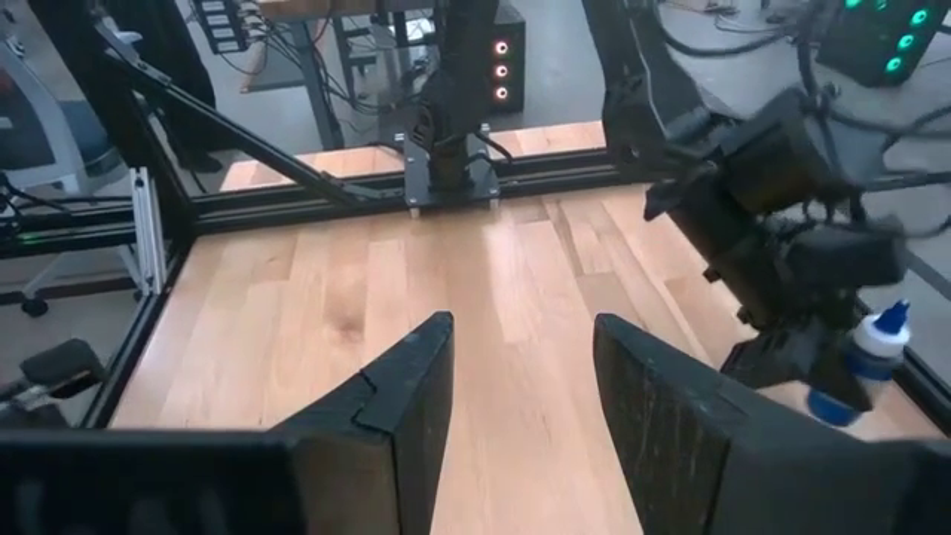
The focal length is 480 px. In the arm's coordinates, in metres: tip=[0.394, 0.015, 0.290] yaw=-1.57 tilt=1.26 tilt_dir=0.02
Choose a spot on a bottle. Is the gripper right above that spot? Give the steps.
Bottle: pixel (872, 351)
Spot straight below the gripper: below the picture
Gap right in the picture ≈ 0.263 m
Gap up in the picture ≈ 0.159 m
Picture right, in the arm's axes = (cos(yaw), sin(yaw)) = (cos(-1.57), sin(-1.57)) = (0.001, -1.000)
Picture up, in the arm's axes = (-sin(yaw), cos(yaw)) = (1.000, 0.001)
Move = gap right × picture right + gap up × picture up = 0.263 × (0.001, -1.000) + 0.159 × (1.000, 0.001) = (0.159, -0.263) m
Target = tip + move = (0.394, 0.015) + (0.159, -0.263) = (0.553, -0.248) m
Length of the move = √(0.159² + (-0.263)²) = 0.307 m
Lined up (within 0.02 m)? 0.307 ≥ 0.02, so no
